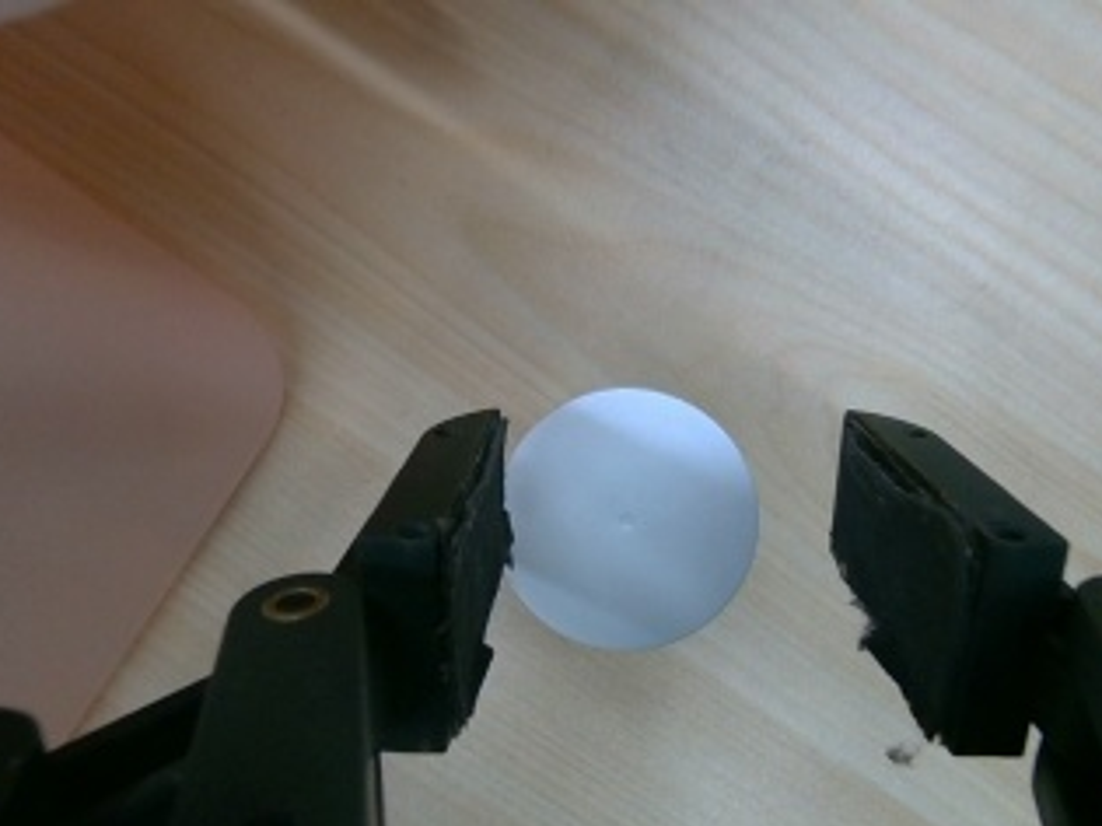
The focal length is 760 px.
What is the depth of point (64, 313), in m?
0.165
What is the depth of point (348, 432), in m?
0.169
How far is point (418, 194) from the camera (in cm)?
16.7
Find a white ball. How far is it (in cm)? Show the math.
Pixel: (634, 502)
Edges: (633, 390), (633, 649)
Size in the image = 649 − 390 = 259 px
Physical size ≈ 3.9 cm
Depth = focal length × physical size / size in the image = 760 × 3.9 / 259 = 11.4 cm
